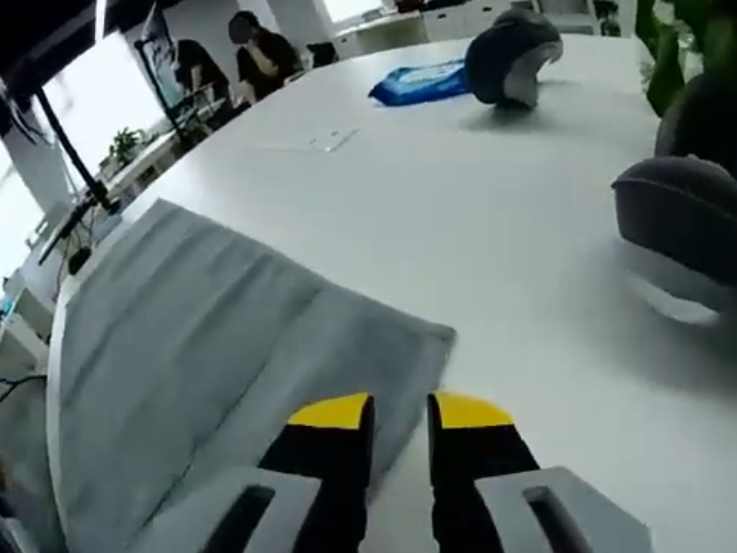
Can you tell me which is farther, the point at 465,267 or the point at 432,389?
the point at 465,267

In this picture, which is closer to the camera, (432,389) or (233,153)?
(432,389)

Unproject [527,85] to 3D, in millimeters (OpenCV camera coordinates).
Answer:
(153, -185, 248)

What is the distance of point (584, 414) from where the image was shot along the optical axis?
108mm

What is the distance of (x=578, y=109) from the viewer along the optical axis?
25.8 centimetres

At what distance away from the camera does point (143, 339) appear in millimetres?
257

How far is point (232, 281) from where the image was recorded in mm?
265

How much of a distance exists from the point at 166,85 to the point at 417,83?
1992mm

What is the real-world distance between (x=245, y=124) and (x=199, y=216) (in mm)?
463

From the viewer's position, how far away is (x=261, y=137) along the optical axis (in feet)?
1.893

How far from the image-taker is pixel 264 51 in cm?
176.9

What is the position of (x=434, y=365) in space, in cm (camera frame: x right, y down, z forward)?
(3.2, 4.4, 15.5)

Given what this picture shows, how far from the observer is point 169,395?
7.81 inches

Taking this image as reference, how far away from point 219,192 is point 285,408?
0.386 meters

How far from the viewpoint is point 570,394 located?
117 millimetres

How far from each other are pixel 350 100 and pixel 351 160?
0.267 metres

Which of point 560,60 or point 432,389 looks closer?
point 432,389

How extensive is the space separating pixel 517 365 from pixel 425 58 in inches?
27.18

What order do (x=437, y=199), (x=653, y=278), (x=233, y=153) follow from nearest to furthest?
(x=653, y=278), (x=437, y=199), (x=233, y=153)

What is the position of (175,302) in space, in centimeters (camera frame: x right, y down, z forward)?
(-18.9, 2.9, 27.8)

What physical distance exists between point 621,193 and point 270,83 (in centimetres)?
238.6

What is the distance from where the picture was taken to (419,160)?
0.290m

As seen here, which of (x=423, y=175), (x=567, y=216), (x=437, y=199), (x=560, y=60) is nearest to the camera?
(x=567, y=216)
